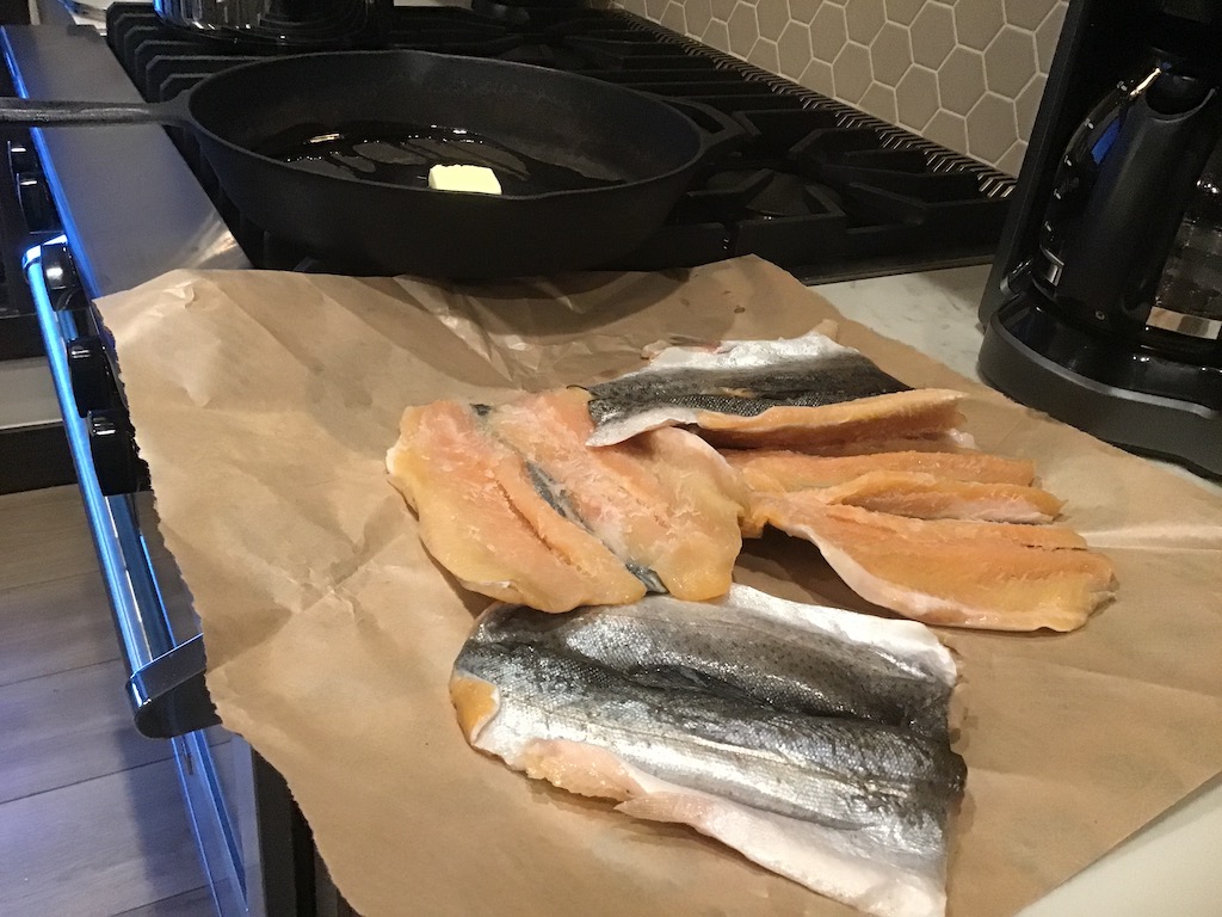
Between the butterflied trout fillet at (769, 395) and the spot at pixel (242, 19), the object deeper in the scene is the spot at pixel (242, 19).
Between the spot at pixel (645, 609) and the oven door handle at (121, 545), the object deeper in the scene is the oven door handle at (121, 545).
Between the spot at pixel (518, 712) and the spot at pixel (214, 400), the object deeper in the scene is the spot at pixel (214, 400).
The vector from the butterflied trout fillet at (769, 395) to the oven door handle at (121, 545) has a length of 41 cm.
